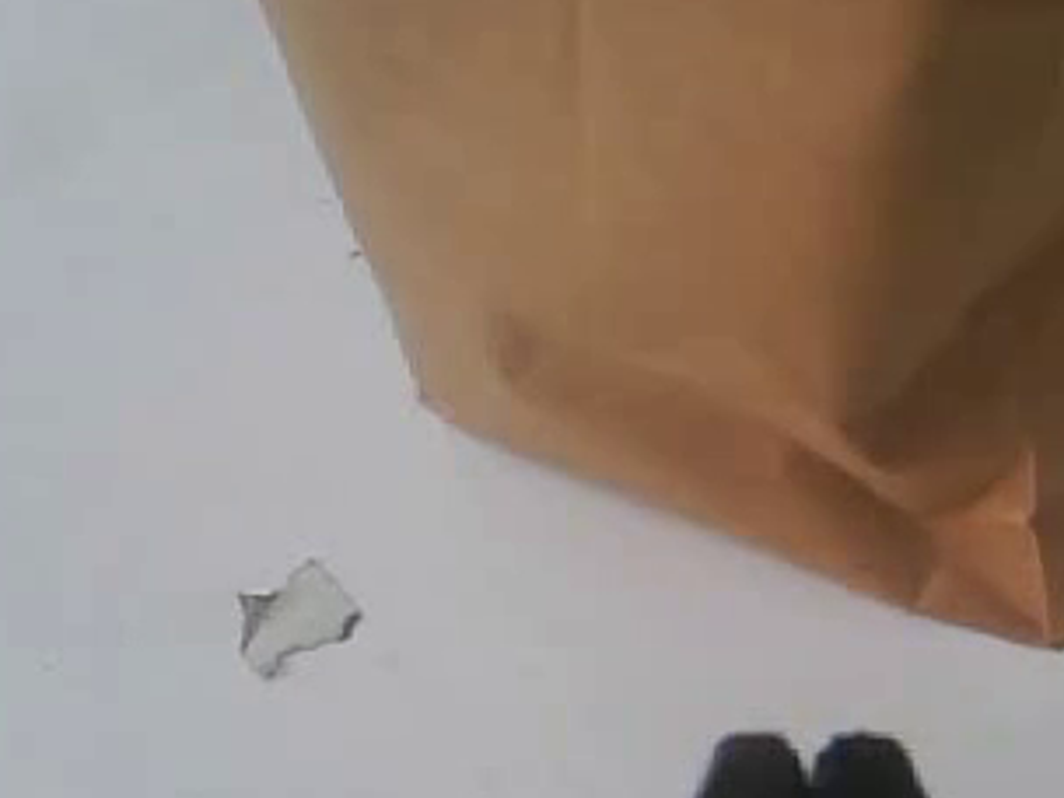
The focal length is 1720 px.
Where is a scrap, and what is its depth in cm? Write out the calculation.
Location: (295, 624)
Edges: (239, 645), (344, 590)
Size in pixels = sqrt((344 - 239)**2 + (645 - 590)**2) = 119 px
Physical size ~ 1.8 cm
Depth = focal length * physical size / size in pixels = 1720 * 1.8 / 119 = 26.0 cm
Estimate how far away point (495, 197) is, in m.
0.250
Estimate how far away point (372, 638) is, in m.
0.268
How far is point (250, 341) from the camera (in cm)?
33.0
